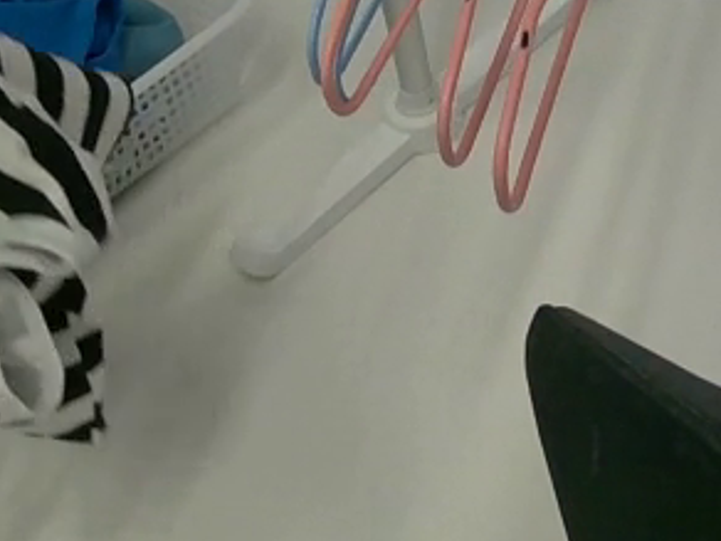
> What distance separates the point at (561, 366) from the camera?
137 mm
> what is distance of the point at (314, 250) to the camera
690 mm
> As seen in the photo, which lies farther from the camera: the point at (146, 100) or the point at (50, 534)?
the point at (146, 100)
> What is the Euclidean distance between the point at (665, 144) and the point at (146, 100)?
371 mm
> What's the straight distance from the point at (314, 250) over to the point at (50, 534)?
257 mm
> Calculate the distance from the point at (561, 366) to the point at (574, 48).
670 mm
